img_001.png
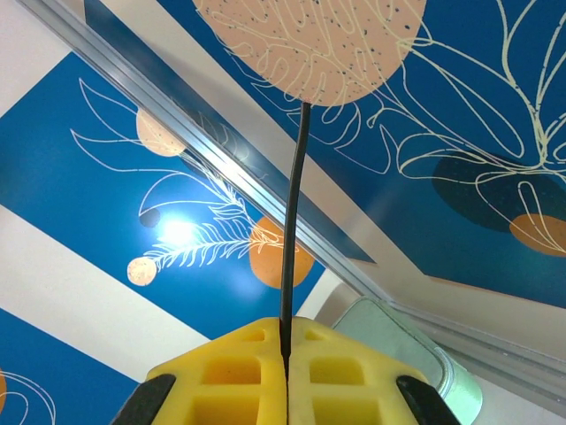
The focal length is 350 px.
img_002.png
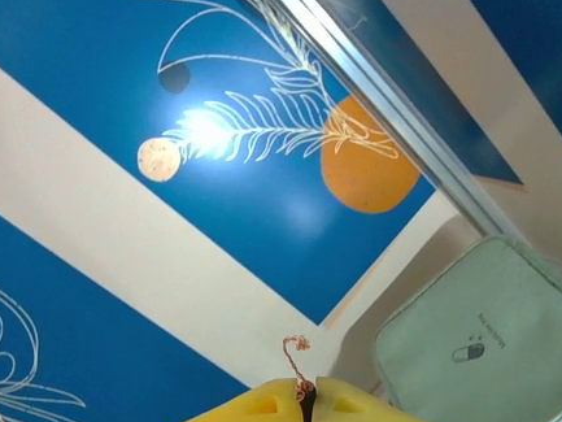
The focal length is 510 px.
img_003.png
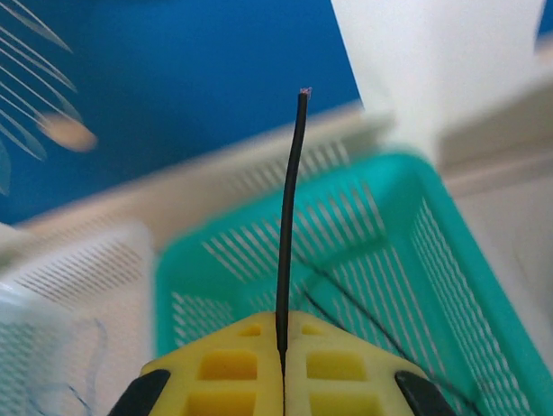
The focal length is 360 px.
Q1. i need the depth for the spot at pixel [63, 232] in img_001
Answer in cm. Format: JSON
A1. {"result_cm": 55.5}

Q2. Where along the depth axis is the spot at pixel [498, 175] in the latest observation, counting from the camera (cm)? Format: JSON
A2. {"result_cm": 36.3}

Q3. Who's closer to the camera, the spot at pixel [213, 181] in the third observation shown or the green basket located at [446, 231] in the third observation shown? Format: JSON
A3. {"result": "green basket located at [446, 231] in the third observation shown"}

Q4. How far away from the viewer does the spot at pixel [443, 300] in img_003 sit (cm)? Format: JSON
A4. {"result_cm": 29.9}

